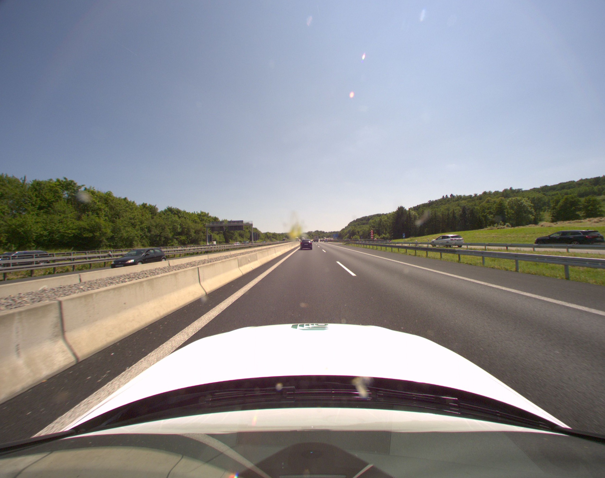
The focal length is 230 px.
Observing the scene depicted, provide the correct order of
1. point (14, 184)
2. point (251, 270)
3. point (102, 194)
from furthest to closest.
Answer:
1. point (102, 194)
2. point (14, 184)
3. point (251, 270)

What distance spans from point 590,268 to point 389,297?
10.2m

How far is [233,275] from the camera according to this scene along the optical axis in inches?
350

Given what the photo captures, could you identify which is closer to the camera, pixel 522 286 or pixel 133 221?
pixel 522 286

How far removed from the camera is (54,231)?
114 ft

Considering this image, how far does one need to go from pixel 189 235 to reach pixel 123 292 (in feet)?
254

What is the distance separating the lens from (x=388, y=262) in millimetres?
14132

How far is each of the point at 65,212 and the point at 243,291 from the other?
49.6m

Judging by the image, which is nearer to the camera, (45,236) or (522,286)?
(522,286)

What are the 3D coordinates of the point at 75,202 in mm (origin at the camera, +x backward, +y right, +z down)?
(-42072, -42903, -6500)

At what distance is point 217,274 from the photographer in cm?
767

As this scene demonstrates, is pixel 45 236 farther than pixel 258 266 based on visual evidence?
Yes

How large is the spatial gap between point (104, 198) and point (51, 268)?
41714 millimetres

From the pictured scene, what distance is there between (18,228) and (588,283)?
53.8 metres

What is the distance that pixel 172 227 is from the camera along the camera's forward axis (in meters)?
65.4

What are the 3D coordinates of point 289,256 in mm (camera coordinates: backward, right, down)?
(-20315, -1566, 1671)

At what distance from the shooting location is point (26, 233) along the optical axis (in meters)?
32.1

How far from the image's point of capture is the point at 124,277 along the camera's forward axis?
614 cm

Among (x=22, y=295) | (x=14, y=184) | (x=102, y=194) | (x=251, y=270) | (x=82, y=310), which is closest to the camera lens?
(x=82, y=310)

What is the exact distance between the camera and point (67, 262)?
56.2 ft

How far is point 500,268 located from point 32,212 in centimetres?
5631

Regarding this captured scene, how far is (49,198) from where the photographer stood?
36312 millimetres

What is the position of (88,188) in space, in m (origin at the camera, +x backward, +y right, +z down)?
(-46.89, -45.17, -10.04)
